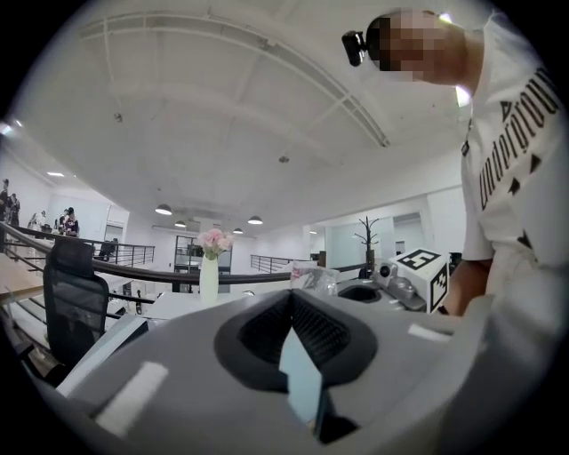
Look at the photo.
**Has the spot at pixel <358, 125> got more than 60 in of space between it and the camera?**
yes

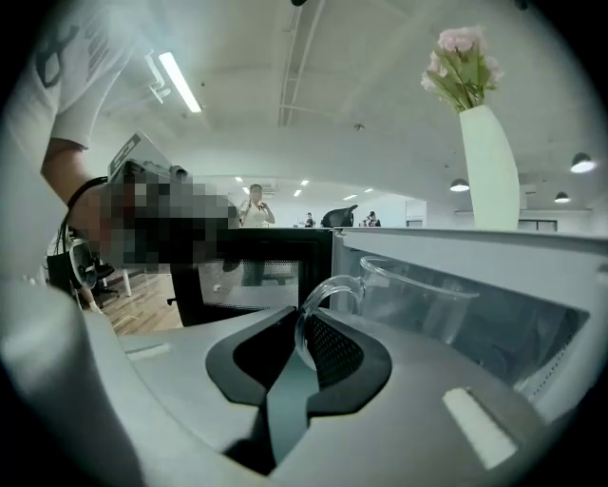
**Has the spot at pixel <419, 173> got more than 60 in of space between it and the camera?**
yes

